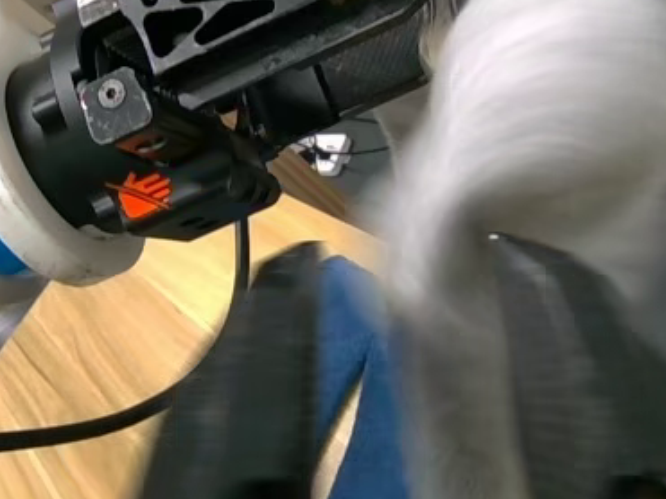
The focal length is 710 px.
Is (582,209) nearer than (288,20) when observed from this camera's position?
Yes

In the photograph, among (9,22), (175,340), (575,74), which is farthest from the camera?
(175,340)

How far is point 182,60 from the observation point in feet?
0.43

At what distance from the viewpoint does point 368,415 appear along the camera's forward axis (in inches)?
13.57

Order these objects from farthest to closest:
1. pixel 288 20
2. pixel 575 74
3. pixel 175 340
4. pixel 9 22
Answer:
pixel 175 340 → pixel 9 22 → pixel 288 20 → pixel 575 74

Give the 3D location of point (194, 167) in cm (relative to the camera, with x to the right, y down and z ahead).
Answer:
(-2.9, -1.7, 14.6)

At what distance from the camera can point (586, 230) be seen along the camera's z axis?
0.10 metres

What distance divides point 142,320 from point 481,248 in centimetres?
43.0

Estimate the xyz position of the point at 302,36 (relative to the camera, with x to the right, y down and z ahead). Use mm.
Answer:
(-6, -41, 131)

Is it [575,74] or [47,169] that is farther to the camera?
[47,169]

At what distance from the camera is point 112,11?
13.5 centimetres

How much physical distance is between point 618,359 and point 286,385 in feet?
0.11

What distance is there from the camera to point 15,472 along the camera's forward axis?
1.635 ft

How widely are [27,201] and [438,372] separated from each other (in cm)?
9.5

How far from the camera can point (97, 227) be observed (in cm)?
16.1

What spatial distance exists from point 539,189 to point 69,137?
99 millimetres

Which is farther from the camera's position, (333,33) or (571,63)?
(333,33)

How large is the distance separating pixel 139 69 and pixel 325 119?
0.154 ft

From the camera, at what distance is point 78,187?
0.15 m

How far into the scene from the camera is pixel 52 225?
153 mm

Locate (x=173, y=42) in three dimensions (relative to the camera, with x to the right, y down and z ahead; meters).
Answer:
(-0.031, -0.041, 0.135)

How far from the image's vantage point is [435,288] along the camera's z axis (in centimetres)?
10.5
